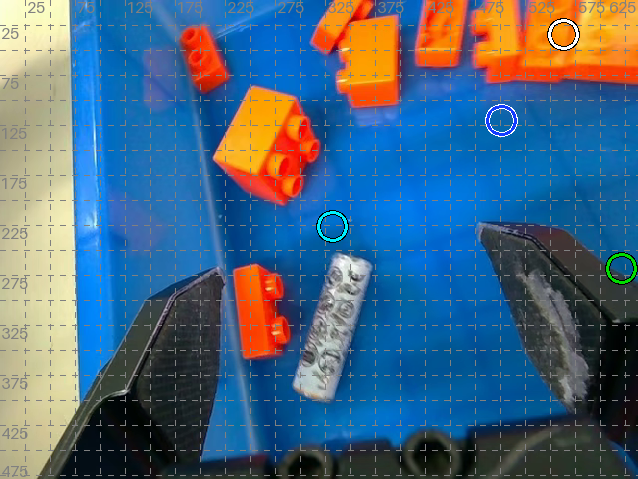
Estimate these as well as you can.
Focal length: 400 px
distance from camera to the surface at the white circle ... 5 inches
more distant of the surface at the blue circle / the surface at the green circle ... the surface at the blue circle
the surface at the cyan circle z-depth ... 6 inches
